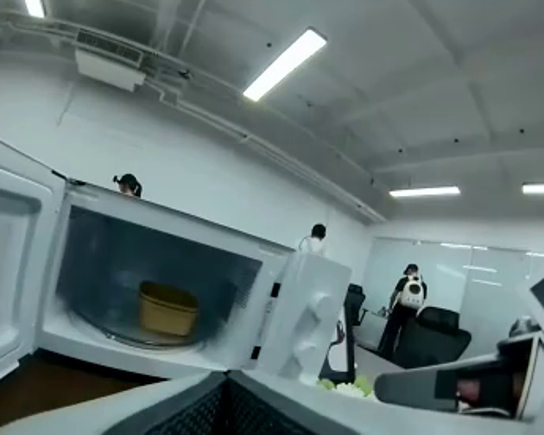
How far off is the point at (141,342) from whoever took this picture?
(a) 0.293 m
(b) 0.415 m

(a) 0.293 m

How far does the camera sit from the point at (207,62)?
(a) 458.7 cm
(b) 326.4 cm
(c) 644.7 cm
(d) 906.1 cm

(b) 326.4 cm

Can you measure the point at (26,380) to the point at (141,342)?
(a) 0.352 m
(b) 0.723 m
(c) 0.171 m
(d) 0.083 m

(c) 0.171 m

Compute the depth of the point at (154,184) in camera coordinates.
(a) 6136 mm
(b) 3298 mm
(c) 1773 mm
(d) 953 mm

(b) 3298 mm

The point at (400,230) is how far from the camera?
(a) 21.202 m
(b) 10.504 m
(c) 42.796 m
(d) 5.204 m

(d) 5.204 m

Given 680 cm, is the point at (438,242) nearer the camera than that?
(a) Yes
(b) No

(a) Yes

